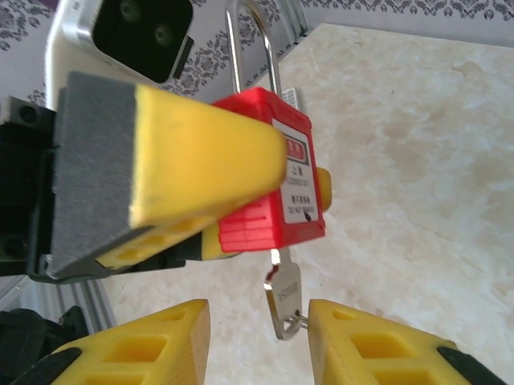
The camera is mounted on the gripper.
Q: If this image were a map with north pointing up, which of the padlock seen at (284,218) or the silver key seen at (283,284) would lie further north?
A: the padlock
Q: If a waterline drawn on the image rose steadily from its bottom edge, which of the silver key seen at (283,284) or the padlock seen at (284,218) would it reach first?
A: the silver key
